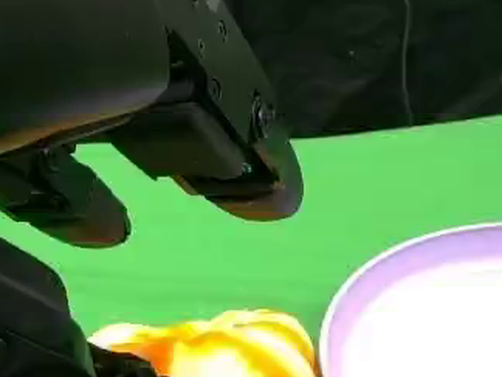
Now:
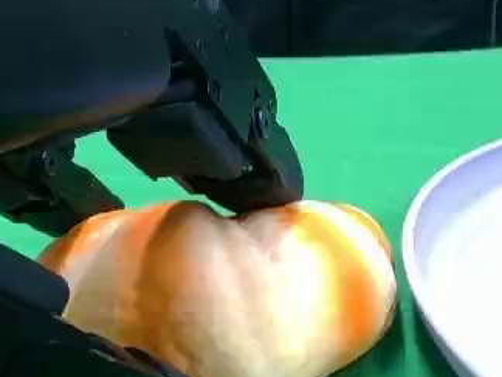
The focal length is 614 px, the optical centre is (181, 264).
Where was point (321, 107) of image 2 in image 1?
hidden
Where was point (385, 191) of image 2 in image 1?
[310, 287]
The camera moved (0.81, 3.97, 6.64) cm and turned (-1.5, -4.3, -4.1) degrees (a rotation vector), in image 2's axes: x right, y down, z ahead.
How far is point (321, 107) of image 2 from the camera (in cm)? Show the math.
Same point in image 1: hidden, so can't triangulate
Depth ≈ 34.8 cm
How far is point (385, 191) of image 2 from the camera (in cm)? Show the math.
Same point in image 1: (310, 287)
Lens distortion: small
Corrected for the turn = (310, 287) rotated by (1.5, 4.3, 4.1) degrees = (357, 282)
Shift in y = 282 - 191 = 91 px
Pixels from centre = 282 - 264 = 18 px
Depth = (focal length × move down - pixels from centre × move ahead) / shift = (614 × 3.97 - 18 × 6.64) / 91 = (2437.58 - 119.52) / 91 = 2318.06 / 91 = 25.5 cm
